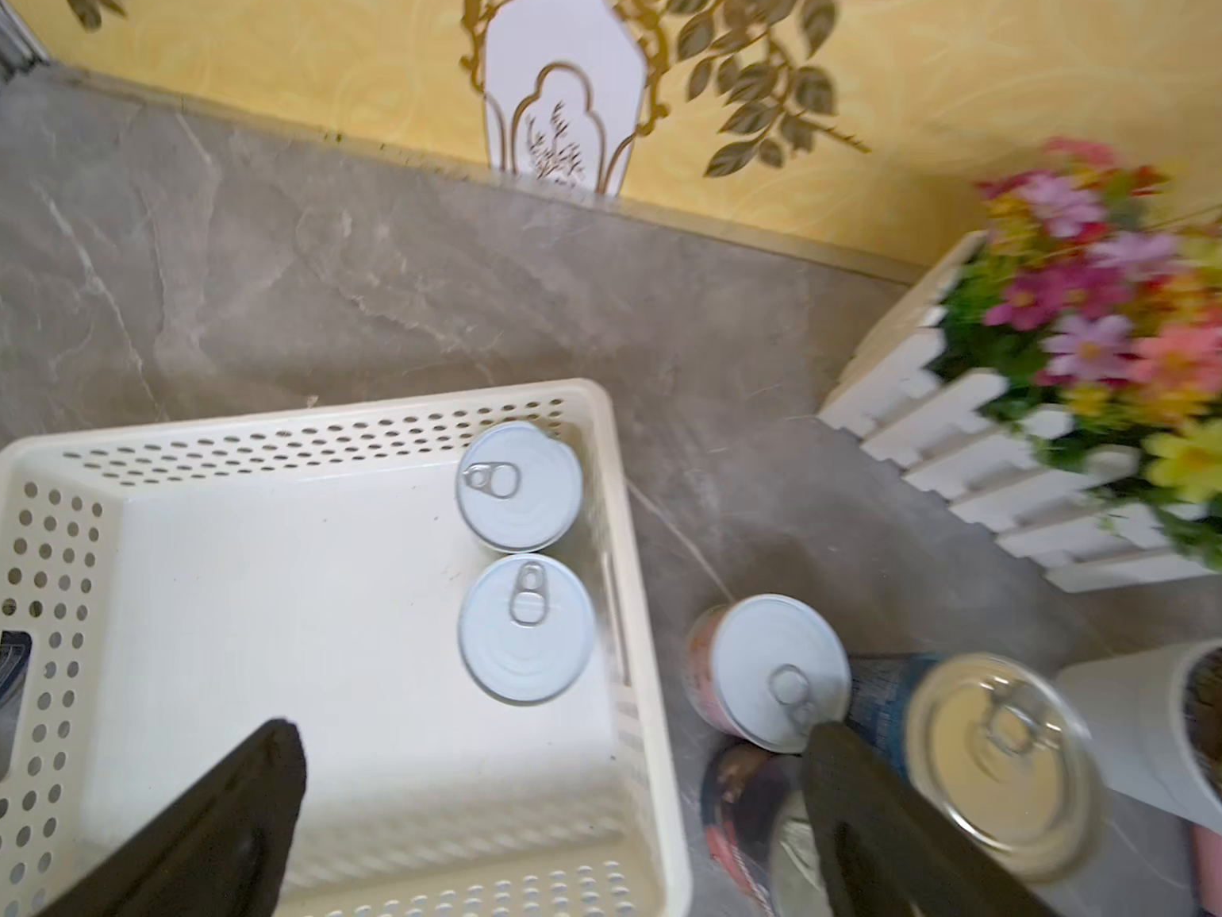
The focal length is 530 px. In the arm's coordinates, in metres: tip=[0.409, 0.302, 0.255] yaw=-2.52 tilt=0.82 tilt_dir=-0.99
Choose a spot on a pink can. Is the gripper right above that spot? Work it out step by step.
Pink can: at (764, 676)
Going straight down, the gripper lands at: (525, 688)
Gap right in the image ≈ 0.127 m
Gap up in the image ≈ 0.006 m
Image right, in the arm's axes = (cos(yaw), sin(yaw)) = (cos(-2.52), sin(-2.52)) = (-0.813, -0.582)
Image up, in the arm's axes = (-sin(yaw), cos(yaw)) = (0.582, -0.813)
Move = gap right · image right + gap up · image up = 0.127 · (-0.813, -0.582) + 0.006 · (0.582, -0.813) = (-0.100, -0.079) m
New position = tip + move = (0.409, 0.302) + (-0.100, -0.079) = (0.309, 0.223) m
Distance to move = √((-0.100)² + (-0.079)²) = 0.127 m
Lined up (within 0.02 m)? 0.127 ≥ 0.02, so no
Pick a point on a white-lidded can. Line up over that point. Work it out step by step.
White-lidded can: at (521, 471)
Going straight down, the gripper lands at: (525, 688)
Gap right in the image ≈ -0.004 m
Gap up in the image ≈ 0.108 m
Image right, in the arm's axes = (cos(yaw), sin(yaw)) = (cos(-2.52), sin(-2.52)) = (-0.813, -0.582)
Image up, in the arm's axes = (-sin(yaw), cos(yaw)) = (0.582, -0.813)
Move = gap right · image right + gap up · image up = -0.004 · (-0.813, -0.582) + 0.108 · (0.582, -0.813) = (0.066, -0.085) m
New position = tip + move = (0.409, 0.302) + (0.066, -0.085) = (0.475, 0.217) m
Distance to move = √(0.066² + (-0.085)²) = 0.108 m
Lined up to begin with (within 0.02 m)? 0.108 ≥ 0.02, so no
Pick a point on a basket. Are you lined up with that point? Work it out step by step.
Basket: at (230, 571)
Going straight down, the gripper lands at: (525, 688)
Gap right in the image ≈ -0.190 m
Gap up in the image ≈ 0.061 m
Image right, in the arm's axes = (cos(yaw), sin(yaw)) = (cos(-2.52), sin(-2.52)) = (-0.813, -0.582)
Image up, in the arm's axes = (-sin(yaw), cos(yaw)) = (0.582, -0.813)
Move = gap right · image right + gap up · image up = -0.190 · (-0.813, -0.582) + 0.061 · (0.582, -0.813) = (0.190, 0.061) m
New position = tip + move = (0.409, 0.302) + (0.190, 0.061) = (0.599, 0.363) m
Distance to move = √(0.190² + 0.061²) = 0.200 m
Lined up (within 0.02 m)? 0.200 ≥ 0.02, so no
